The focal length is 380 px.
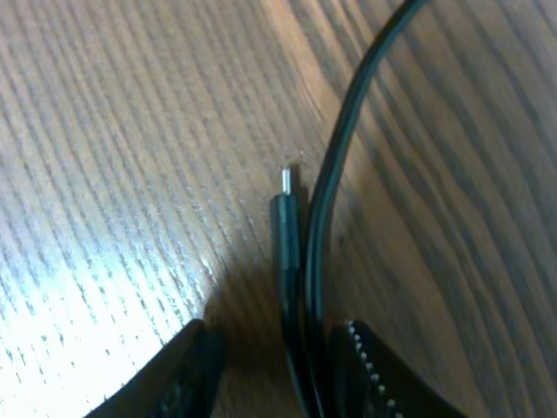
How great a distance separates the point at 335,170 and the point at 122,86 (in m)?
0.062

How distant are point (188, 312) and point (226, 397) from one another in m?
0.024

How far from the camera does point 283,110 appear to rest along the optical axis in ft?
0.344

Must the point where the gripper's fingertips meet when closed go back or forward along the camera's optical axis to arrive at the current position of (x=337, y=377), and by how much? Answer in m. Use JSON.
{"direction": "back", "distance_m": 0.025}

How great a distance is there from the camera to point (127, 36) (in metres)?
0.102

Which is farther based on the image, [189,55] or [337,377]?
[189,55]

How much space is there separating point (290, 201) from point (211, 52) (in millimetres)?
47

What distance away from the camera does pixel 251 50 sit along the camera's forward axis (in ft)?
0.345

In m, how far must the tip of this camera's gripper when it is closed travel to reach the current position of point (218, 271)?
0.023

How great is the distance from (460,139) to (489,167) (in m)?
0.012

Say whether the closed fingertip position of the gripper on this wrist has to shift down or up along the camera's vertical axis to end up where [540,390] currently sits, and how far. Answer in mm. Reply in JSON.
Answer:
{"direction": "down", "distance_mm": 18}

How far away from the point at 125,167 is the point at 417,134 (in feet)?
0.267

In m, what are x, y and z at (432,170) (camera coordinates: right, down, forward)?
(0.044, -0.011, 0.107)

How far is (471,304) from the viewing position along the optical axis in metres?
0.106

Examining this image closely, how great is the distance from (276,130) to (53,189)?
6.1cm

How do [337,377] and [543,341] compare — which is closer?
[337,377]

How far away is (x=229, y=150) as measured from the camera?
0.336ft

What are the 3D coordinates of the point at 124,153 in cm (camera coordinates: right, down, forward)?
(-4.1, -1.5, 10.0)

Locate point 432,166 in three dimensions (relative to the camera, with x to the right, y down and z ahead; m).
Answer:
(0.044, -0.012, 0.107)

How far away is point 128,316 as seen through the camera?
0.318 ft

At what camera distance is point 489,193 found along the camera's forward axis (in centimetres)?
10.8

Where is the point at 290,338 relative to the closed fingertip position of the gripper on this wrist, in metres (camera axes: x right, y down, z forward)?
(0.004, -0.001, 0.002)

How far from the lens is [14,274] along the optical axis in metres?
0.095

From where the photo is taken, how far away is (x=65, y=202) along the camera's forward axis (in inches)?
3.85
